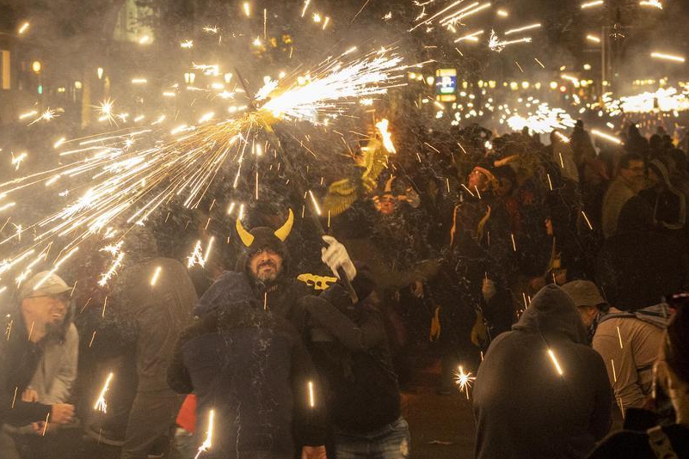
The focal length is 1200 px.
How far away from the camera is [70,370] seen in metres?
6.47

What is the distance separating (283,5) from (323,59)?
15.0m

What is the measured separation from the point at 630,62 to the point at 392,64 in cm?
5828

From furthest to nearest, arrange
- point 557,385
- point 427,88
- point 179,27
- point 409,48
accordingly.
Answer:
1. point 179,27
2. point 427,88
3. point 409,48
4. point 557,385

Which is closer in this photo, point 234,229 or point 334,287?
point 334,287

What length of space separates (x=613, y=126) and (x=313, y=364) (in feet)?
97.8

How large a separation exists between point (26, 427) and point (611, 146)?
59.0 ft

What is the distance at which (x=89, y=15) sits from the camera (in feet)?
93.2

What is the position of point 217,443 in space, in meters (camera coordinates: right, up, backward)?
(-0.54, -0.90, -5.06)

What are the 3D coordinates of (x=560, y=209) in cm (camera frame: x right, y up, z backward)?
(203, 19, -1130)

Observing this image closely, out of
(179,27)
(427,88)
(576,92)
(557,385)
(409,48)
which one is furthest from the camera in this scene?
(576,92)

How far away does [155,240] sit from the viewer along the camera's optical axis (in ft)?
27.3

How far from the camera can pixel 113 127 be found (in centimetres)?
1457

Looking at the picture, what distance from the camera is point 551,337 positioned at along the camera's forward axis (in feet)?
15.9

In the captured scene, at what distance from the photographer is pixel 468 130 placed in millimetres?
14895

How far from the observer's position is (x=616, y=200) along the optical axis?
1189cm

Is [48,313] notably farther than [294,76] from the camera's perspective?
No

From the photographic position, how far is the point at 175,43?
29.2 meters

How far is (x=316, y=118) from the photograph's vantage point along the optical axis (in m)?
9.79

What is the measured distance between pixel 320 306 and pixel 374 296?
39 cm

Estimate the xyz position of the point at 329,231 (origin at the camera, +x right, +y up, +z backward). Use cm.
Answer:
(-12, -2, -949)

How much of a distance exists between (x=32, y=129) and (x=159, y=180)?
4540mm

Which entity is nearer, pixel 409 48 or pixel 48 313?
pixel 48 313
